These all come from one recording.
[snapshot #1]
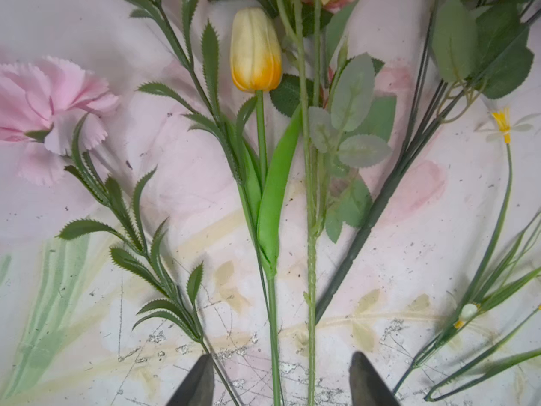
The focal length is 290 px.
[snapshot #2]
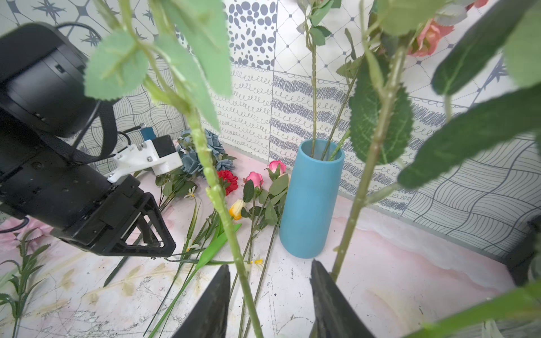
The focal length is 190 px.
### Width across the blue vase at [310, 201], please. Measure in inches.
Approximately 3.1 inches

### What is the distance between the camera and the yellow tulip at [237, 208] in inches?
Approximately 16.8 inches

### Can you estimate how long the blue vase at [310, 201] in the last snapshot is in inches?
Approximately 8.5 inches

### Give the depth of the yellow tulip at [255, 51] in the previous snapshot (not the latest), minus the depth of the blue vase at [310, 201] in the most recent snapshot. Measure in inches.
-5.3 inches

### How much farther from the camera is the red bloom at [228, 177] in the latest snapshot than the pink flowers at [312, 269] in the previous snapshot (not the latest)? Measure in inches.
11.2 inches

